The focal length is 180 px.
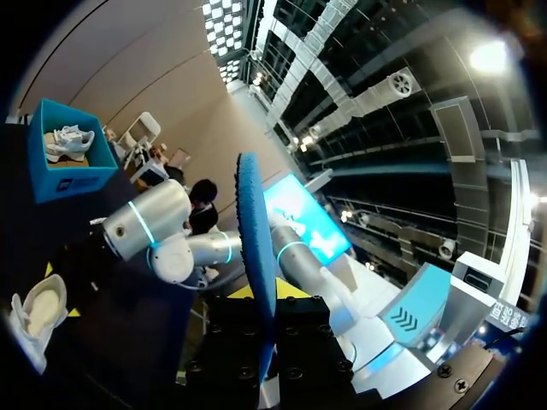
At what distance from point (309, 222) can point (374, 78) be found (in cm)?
394.1

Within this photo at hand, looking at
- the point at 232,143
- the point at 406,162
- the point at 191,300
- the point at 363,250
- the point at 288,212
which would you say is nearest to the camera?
the point at 191,300

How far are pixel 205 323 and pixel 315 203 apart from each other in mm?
1837

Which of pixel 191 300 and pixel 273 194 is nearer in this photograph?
pixel 191 300

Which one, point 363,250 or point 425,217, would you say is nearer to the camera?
point 425,217

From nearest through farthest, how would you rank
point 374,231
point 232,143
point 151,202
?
point 151,202, point 232,143, point 374,231

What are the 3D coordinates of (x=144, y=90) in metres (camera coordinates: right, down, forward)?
(-1.561, -1.459, 1.425)

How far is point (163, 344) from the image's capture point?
1.238 ft

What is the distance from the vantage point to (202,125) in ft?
7.170

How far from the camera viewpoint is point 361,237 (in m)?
7.347

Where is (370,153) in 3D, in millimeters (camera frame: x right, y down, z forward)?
(3253, -1849, 5133)

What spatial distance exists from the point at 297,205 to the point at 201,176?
4.177 feet

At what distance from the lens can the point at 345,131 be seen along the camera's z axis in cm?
542.1

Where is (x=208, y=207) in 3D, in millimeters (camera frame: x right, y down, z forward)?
(-581, -13, 1584)

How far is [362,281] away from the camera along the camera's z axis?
2.852m

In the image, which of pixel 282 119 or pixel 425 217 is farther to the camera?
pixel 282 119

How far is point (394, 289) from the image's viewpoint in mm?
2369

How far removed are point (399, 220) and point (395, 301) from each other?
4.762 meters

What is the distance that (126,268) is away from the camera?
1.498 ft

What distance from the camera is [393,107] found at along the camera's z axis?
321.0cm

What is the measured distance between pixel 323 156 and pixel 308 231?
251.20 inches

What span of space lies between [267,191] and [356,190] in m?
5.741

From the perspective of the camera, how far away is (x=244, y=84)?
6949mm
